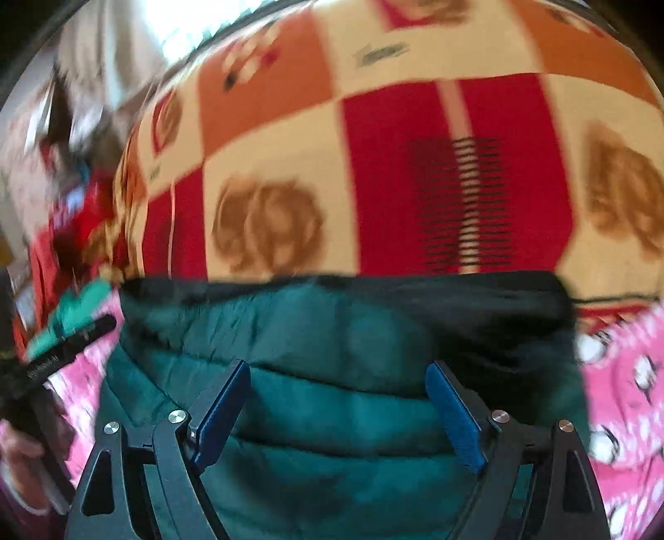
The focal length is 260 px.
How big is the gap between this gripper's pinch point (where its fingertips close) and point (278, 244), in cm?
25.4

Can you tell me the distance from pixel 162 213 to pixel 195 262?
7.53 inches

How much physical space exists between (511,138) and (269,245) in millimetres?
345

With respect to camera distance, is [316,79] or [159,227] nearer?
[316,79]

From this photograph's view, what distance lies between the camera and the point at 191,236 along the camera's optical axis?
0.43 metres

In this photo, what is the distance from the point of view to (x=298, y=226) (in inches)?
12.92

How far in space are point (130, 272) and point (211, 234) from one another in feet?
1.35

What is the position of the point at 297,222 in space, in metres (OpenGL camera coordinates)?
(-0.049, 0.093, -0.327)

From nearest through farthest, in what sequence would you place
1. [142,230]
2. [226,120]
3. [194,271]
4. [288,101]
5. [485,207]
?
[485,207]
[288,101]
[226,120]
[194,271]
[142,230]

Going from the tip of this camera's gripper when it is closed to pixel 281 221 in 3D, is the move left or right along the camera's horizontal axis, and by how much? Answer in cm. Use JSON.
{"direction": "left", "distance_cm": 7.4}

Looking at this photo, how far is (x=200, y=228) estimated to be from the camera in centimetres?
41.6

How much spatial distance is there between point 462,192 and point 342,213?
144mm

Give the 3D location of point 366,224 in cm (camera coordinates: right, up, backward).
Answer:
(3.7, 7.9, -29.2)

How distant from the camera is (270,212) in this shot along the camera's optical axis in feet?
1.12

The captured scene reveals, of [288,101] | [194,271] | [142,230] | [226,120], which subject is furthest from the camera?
[142,230]

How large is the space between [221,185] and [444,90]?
359mm

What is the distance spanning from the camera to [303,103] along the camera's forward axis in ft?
0.90

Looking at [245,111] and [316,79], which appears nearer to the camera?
[316,79]

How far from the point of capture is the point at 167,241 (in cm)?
48.0

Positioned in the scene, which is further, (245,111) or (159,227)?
(159,227)

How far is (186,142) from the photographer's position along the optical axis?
1.263 ft

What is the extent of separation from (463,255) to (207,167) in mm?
430

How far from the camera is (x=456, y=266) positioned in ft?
0.85

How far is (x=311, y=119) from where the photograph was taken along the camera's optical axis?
279 millimetres

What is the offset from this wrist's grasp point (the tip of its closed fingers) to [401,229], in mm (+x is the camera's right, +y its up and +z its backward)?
(75, 108, -147)

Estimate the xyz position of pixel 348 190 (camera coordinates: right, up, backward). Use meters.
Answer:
(0.017, 0.122, -0.290)
